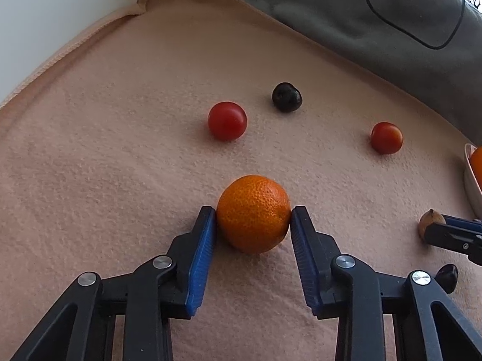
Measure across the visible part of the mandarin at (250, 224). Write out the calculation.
Physical size ≈ 3.7 cm
Edges: (247, 253), (258, 175)
Size in pixels = √((258 - 247)² + (253 - 175)²) = 79 px
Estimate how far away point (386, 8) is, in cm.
25.4
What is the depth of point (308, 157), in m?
0.186
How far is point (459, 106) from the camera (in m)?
0.323
